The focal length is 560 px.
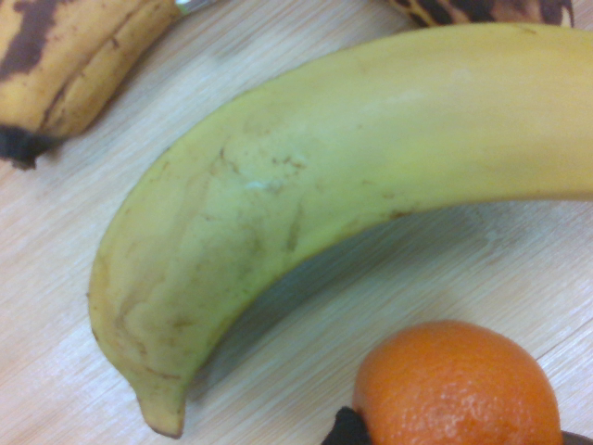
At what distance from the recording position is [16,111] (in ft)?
0.416

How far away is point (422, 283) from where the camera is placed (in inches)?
6.06

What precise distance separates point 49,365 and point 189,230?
69mm

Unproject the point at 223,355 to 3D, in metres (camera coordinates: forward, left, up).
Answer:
(0.155, 0.020, -0.038)

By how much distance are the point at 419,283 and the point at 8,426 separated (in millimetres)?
119

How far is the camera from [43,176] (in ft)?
0.491

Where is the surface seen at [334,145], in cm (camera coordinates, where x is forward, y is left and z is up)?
(11.1, -0.7, 1.4)

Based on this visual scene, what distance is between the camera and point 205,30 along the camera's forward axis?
0.148m

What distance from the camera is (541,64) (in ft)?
0.359

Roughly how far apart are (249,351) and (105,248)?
1.96 inches

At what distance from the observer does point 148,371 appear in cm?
13.2

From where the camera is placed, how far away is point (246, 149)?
113 millimetres

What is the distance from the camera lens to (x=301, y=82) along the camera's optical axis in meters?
0.114

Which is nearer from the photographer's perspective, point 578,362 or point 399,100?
point 399,100

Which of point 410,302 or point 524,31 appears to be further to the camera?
point 410,302

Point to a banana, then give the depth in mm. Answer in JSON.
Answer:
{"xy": [324, 176], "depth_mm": 112}

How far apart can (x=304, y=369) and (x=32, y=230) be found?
0.269 ft
